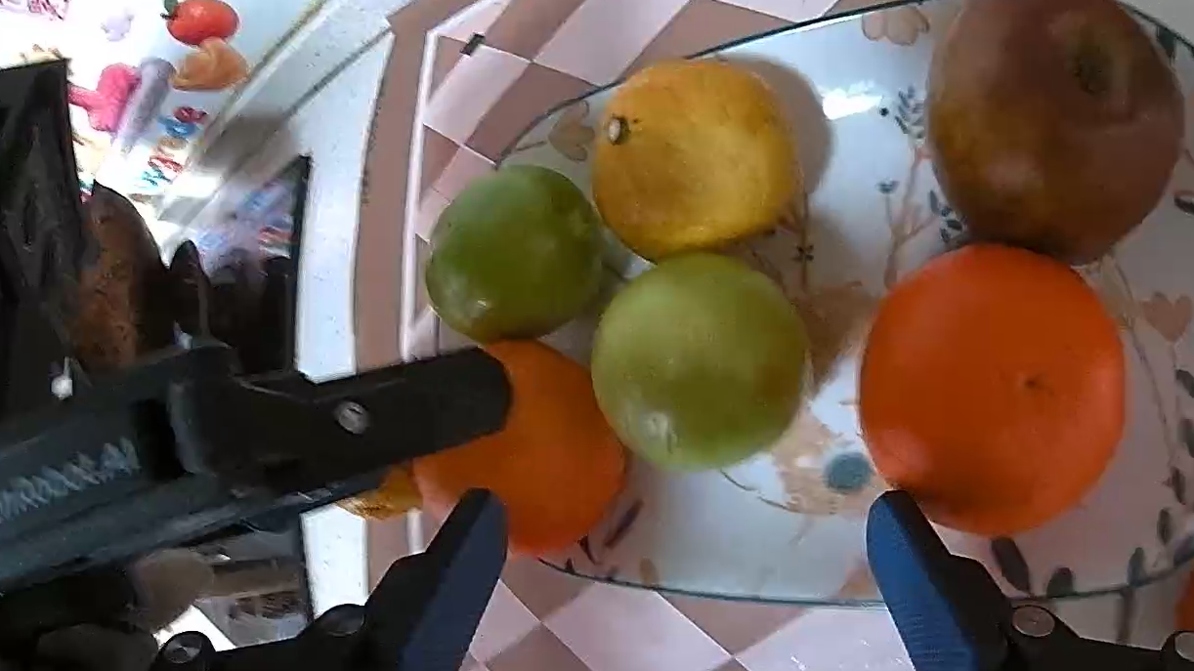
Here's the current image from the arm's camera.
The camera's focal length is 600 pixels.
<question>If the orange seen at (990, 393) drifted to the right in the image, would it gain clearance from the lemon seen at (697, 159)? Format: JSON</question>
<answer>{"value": "yes"}</answer>
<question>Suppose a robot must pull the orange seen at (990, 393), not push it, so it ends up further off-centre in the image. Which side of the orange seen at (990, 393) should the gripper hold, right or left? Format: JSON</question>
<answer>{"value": "right"}</answer>
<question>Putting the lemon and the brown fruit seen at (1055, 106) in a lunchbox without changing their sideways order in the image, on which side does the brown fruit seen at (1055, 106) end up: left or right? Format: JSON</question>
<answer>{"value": "right"}</answer>
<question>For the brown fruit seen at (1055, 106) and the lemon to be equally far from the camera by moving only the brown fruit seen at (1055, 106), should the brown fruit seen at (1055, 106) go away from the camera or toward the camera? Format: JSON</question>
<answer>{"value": "away from the camera"}</answer>
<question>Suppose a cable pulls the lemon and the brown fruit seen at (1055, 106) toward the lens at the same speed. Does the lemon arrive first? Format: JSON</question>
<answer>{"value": "no"}</answer>
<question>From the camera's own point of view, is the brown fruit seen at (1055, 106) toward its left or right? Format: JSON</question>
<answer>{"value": "right"}</answer>
